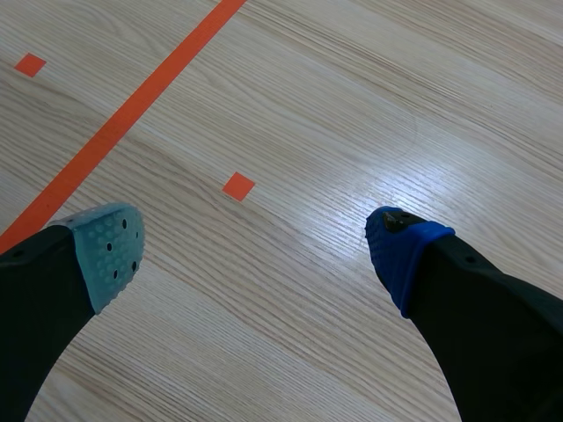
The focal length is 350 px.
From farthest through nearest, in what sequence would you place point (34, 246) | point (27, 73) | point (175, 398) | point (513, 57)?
point (513, 57)
point (27, 73)
point (175, 398)
point (34, 246)

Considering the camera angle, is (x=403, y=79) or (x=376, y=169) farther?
(x=403, y=79)

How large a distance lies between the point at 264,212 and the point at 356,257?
83 mm

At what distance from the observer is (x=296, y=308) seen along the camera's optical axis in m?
0.259

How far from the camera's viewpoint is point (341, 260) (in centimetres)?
27.5

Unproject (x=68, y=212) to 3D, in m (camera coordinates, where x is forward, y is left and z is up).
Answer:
(0.265, 0.170, -0.002)

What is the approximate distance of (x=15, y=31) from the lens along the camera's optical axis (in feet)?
1.029

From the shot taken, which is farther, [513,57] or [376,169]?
[513,57]

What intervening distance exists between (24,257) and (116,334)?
0.193m

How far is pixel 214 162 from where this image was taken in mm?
292

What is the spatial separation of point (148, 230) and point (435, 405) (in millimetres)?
250

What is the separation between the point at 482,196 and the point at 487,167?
0.031 metres

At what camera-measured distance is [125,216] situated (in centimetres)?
10.6

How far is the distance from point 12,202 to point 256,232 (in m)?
0.190

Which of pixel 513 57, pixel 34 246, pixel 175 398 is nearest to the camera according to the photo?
pixel 34 246

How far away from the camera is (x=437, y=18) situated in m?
0.373

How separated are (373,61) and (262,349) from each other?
288mm

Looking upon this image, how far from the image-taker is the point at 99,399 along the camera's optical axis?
8.93 inches

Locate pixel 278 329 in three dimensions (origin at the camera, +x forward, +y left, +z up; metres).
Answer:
(0.253, 0.006, -0.088)

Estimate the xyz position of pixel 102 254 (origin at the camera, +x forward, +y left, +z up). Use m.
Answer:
(0.098, 0.053, -0.013)

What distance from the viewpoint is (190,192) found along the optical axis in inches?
11.05

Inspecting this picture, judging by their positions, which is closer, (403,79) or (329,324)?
(329,324)

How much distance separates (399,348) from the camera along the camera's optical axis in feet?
0.841
